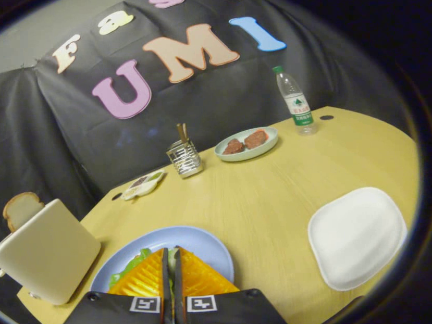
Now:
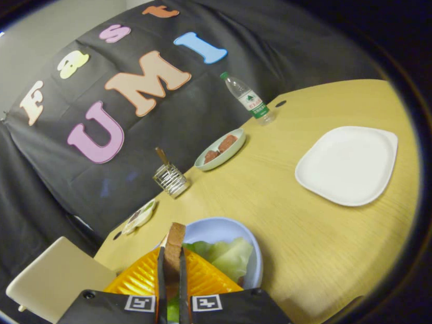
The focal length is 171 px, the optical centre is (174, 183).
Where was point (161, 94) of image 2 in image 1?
[202, 66]
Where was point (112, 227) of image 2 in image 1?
[114, 185]
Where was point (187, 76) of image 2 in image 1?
[235, 56]
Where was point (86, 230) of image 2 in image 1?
[89, 181]
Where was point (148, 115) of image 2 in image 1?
[181, 83]
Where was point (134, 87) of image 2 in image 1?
[174, 53]
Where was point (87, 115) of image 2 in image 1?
[118, 71]
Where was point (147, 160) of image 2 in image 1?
[168, 125]
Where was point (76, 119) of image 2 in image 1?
[106, 72]
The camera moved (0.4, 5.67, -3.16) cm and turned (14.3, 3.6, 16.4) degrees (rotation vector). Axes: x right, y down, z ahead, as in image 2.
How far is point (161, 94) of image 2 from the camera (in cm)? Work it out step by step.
Match in image 1: (202, 66)
Lens distortion: too large to triangulate
Depth: about 74.5 cm
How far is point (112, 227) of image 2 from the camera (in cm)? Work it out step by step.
Match in image 1: (114, 185)
Lens distortion: too large to triangulate
Depth: about 96.9 cm
